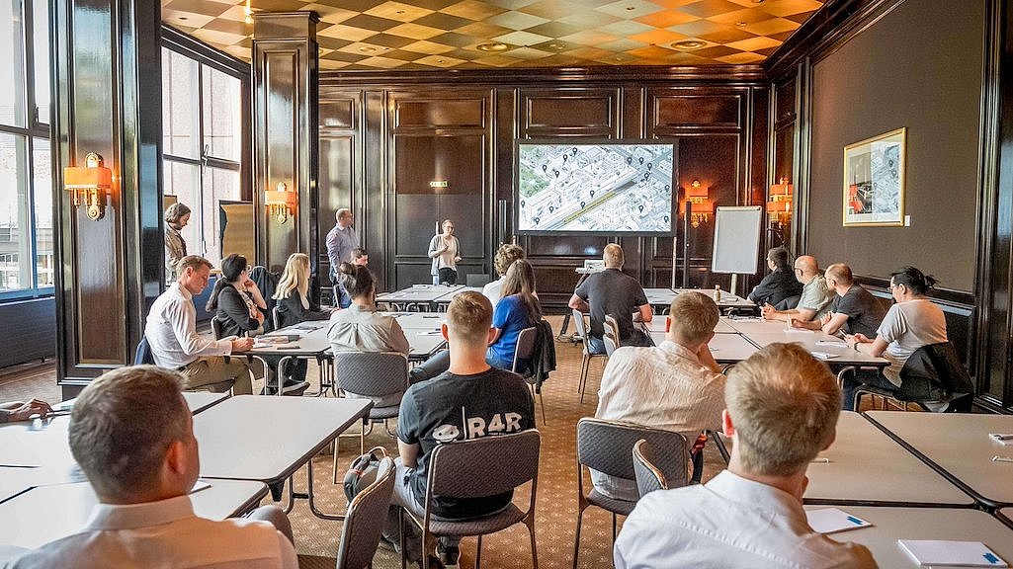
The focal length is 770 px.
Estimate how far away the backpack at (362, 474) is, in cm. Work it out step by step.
Opposite edges: (342, 490), (386, 453)
Actual size ≈ 21.1 cm
Size in pixels = √((386 - 342)² + (490 - 453)²) = 57 px
Depth = focal length · actual size / size in pixels = 770 · 21.1 / 57 = 285.0 cm
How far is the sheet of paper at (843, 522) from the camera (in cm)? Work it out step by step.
Opposite edges: (812, 528), (870, 522)
Actual size ≈ 15.3 cm
Size in pixels = √((870 - 812)² + (528 - 522)²) = 58 px
Depth = focal length · actual size / size in pixels = 770 · 15.3 / 58 = 203.1 cm
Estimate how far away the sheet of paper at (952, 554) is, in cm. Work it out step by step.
Opposite edges: (897, 543), (1009, 566)
Actual size ≈ 27.1 cm
Size in pixels = √((1009 - 897)² + (566 - 543)²) = 114 px
Depth = focal length · actual size / size in pixels = 770 · 27.1 / 114 = 183.0 cm
